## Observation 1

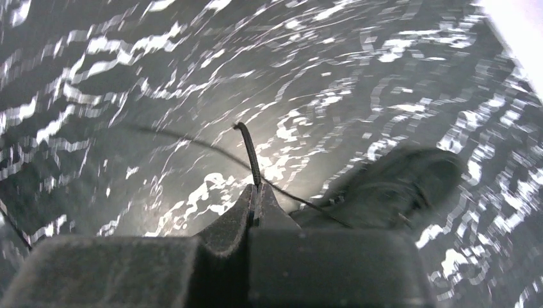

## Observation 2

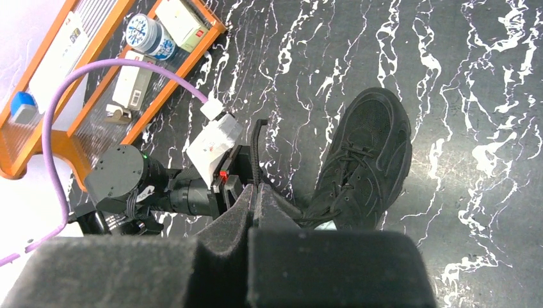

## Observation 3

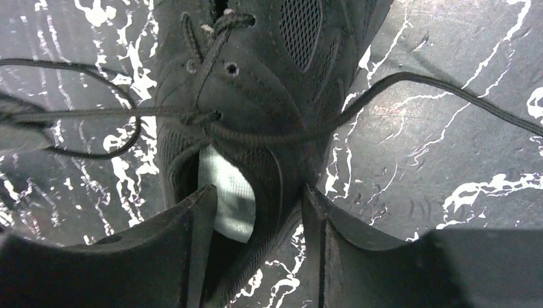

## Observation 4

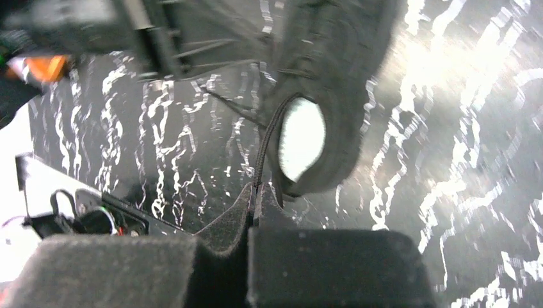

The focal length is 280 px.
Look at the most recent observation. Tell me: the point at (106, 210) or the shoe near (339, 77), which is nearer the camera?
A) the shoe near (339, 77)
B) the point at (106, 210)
A)

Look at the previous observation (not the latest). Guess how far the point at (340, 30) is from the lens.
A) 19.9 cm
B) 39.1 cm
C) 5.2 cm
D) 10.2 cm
D)

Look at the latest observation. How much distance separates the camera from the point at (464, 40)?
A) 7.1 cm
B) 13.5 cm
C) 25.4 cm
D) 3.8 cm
C)

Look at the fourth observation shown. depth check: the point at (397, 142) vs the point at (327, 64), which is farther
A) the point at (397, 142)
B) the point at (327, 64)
A)

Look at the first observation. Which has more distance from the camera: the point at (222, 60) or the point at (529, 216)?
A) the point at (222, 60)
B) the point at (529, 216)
B)

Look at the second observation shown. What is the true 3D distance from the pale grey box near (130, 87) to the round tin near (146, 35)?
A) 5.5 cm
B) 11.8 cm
B)

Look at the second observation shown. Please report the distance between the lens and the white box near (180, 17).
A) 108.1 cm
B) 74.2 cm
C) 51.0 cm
C)

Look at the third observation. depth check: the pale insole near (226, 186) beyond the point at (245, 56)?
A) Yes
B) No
A)

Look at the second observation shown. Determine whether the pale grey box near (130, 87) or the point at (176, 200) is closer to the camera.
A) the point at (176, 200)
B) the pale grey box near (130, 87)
A)

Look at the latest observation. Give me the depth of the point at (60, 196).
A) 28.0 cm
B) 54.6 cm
B)

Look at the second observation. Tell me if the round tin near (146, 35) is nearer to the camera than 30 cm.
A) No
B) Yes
A)

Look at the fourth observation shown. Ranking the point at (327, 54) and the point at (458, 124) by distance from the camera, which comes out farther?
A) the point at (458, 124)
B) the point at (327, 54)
A)

